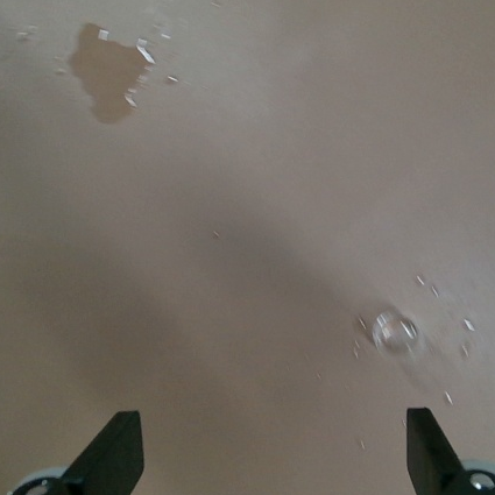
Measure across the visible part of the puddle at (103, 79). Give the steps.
Physical size ~ 10.7 cm
Edges: (92, 110), (117, 42)
Size in the image = sqrt((117 - 92)**2 + (110 - 42)**2) = 72 px
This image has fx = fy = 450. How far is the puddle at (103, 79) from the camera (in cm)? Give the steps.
Depth = focal length * physical size / size in the image = 450 * 10.7 / 72 = 66.9 cm
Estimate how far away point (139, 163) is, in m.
0.627
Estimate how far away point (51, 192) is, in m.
0.654
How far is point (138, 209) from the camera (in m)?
0.620
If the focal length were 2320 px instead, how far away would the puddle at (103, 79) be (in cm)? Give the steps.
Depth = focal length * physical size / size in the image = 2320 * 10.7 / 72 = 344.8 cm
